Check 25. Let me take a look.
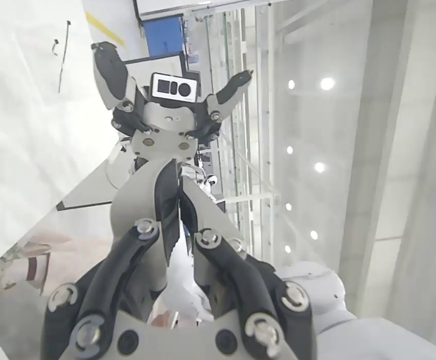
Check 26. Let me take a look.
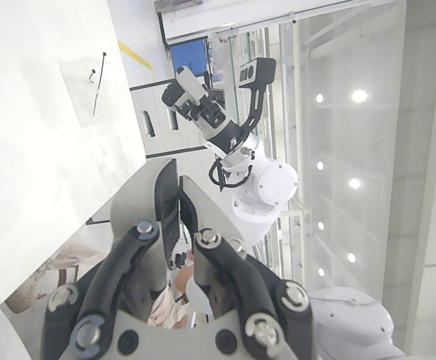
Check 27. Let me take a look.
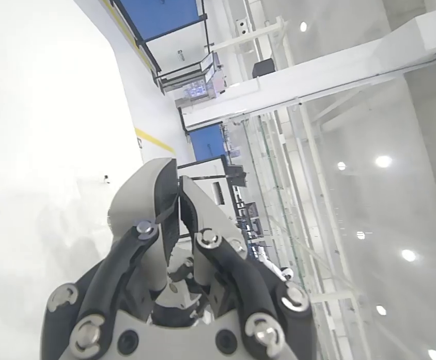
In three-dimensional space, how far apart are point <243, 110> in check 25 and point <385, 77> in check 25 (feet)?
8.3 ft
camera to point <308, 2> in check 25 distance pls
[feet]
12.5 ft
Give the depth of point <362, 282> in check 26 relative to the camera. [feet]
14.1 ft
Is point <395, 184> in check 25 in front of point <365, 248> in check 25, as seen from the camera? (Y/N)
Y
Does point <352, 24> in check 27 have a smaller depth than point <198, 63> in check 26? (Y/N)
Y
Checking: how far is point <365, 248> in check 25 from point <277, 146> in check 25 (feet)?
7.6 ft
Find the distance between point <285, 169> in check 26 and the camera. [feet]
1.3 ft
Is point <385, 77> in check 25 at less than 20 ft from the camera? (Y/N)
Y
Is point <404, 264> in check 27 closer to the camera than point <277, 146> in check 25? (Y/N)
Y
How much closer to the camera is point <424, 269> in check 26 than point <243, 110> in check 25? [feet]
6.4 ft
